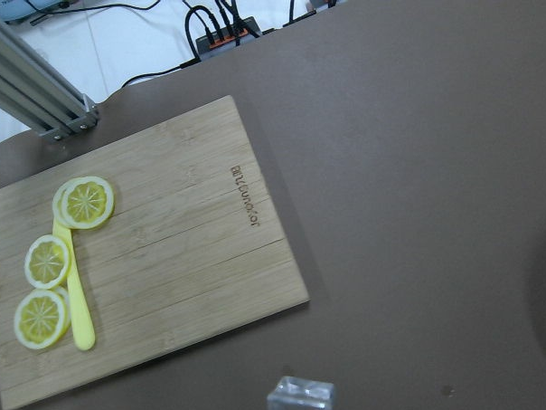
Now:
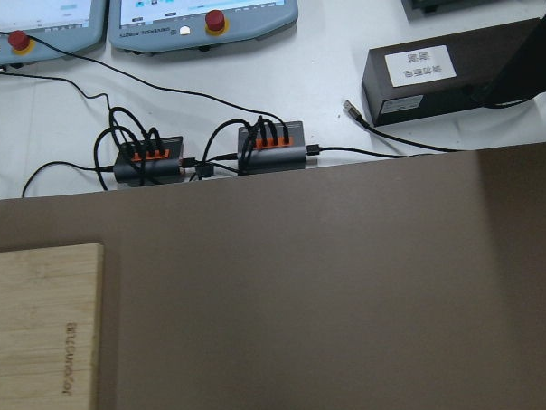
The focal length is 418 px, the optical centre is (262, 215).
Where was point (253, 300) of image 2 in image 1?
[397, 100]
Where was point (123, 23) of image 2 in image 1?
out of view
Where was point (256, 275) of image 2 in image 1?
[391, 78]
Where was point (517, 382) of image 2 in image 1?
out of view
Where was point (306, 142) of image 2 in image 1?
out of view
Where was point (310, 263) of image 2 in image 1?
[439, 52]
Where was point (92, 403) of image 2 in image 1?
[281, 226]
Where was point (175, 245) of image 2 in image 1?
[303, 78]
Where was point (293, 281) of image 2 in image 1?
[429, 72]
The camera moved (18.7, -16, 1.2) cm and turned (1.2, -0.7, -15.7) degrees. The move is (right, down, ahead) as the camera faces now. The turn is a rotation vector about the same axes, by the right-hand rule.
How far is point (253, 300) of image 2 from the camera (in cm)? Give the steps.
Same point in image 1: (397, 100)
Lens distortion: small
With the camera's turn undone = (397, 100) rotated by (-1.2, 0.7, 15.7) degrees = (427, 150)
Shift in x = 427 - 253 = 174 px
Pixels from centre = 427 - 262 = 165 px
Depth = (focal length * move right - pixels from centre * move ahead) / shift = (418 * 18.7 - 165 * 1.2) / 174 = (7816.6 - 198) / 174 = 7618.6 / 174 = 43.8 cm
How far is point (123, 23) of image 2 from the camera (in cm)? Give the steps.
Same point in image 1: out of view, so can't triangulate
Depth ~ 65.3 cm
